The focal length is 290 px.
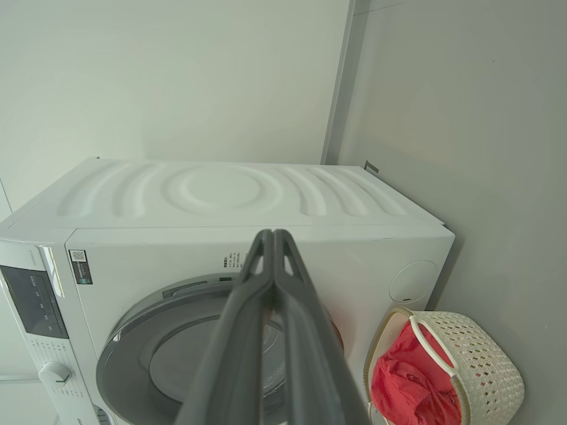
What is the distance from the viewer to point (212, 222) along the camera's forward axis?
519 mm

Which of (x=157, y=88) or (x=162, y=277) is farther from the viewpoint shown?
(x=157, y=88)

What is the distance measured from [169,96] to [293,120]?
0.405 meters

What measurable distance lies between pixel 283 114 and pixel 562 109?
0.709 metres

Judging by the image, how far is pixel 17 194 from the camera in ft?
3.147

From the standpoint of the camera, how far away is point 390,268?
1.713 feet

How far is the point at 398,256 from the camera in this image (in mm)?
516

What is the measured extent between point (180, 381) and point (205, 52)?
0.888 m

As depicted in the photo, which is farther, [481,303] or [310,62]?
[310,62]

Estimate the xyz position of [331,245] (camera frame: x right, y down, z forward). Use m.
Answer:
(0.078, 0.056, 0.488)

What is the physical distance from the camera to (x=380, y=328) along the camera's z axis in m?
0.567

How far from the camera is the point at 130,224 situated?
489 mm

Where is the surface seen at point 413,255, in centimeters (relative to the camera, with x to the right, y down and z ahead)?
(22.8, 7.6, 52.1)

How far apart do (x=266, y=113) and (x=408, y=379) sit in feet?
2.729

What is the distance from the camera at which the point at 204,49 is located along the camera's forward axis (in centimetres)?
87.6

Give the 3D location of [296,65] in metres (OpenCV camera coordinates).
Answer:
(0.038, -0.450, 0.931)

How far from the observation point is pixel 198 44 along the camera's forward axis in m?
0.869

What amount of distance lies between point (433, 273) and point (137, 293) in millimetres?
532

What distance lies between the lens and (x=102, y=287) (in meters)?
0.460

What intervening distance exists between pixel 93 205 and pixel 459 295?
750 millimetres

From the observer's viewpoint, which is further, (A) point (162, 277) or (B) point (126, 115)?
(B) point (126, 115)
